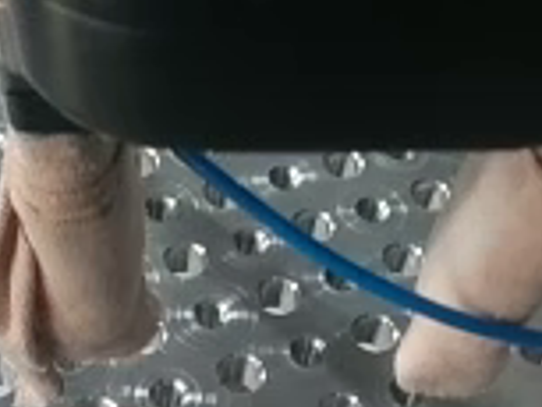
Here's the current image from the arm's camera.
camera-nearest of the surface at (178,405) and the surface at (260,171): The surface at (178,405).
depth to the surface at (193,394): 19 centimeters.
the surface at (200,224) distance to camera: 22 centimeters.
